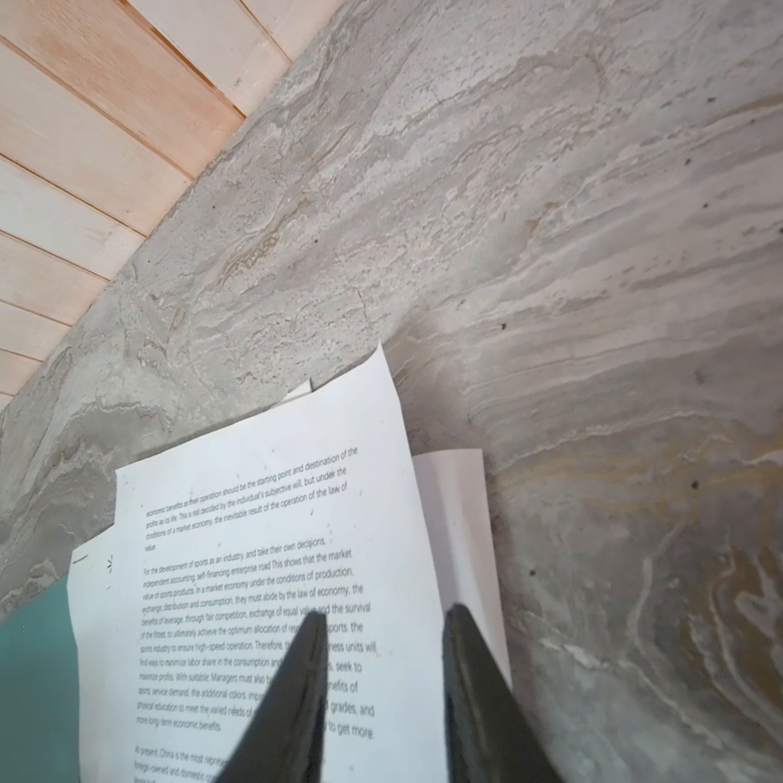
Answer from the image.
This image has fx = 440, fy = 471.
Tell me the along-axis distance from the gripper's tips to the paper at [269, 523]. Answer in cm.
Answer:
8.4 centimeters
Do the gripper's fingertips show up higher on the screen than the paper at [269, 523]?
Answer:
No
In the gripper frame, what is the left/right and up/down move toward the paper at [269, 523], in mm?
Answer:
Left 44 millimeters and down 49 millimeters
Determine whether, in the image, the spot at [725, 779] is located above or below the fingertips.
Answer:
Below
